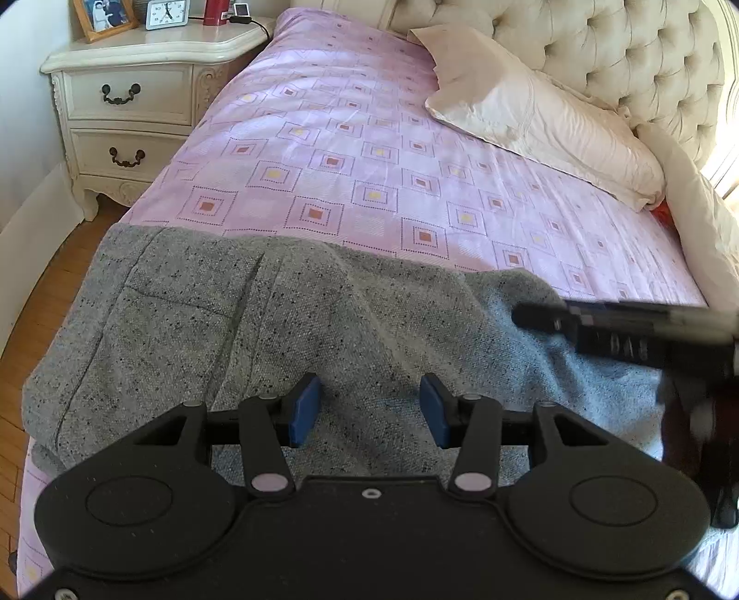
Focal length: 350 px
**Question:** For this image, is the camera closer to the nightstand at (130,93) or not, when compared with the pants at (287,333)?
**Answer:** No

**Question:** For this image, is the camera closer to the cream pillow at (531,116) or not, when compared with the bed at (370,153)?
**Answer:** No

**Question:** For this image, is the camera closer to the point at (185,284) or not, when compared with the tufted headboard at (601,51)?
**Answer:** Yes

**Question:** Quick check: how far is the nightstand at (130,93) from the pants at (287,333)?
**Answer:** 735 millimeters

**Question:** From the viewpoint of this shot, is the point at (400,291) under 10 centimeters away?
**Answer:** No

